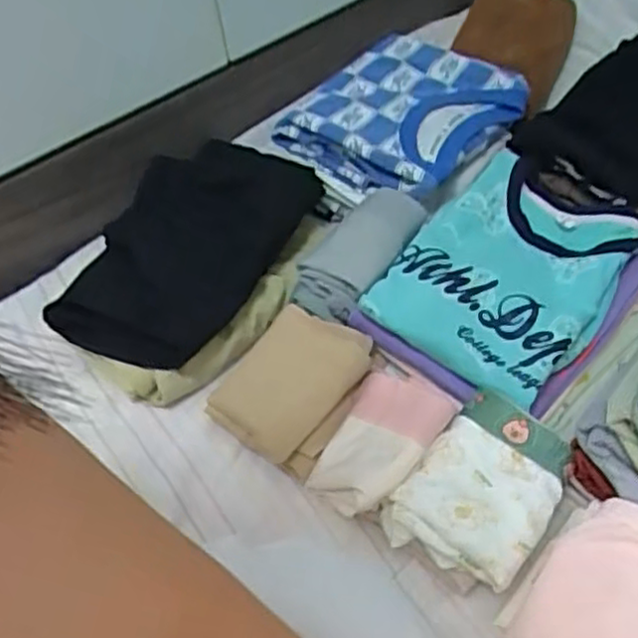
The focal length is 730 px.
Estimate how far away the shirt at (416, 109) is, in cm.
67.1
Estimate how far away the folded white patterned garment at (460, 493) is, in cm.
45.5
